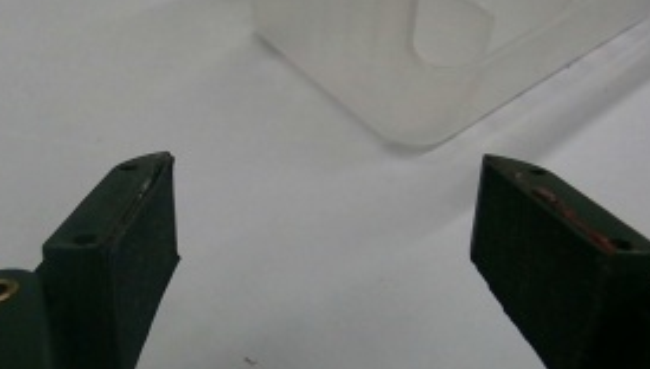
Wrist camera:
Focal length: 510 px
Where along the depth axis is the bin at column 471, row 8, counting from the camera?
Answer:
19.7 cm
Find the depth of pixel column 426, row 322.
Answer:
18.0 cm
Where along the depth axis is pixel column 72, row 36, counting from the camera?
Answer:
27.0 cm
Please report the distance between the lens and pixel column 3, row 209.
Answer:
19.5 cm
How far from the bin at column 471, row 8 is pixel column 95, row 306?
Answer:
17.6 cm
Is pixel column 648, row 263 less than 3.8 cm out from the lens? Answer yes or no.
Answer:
No
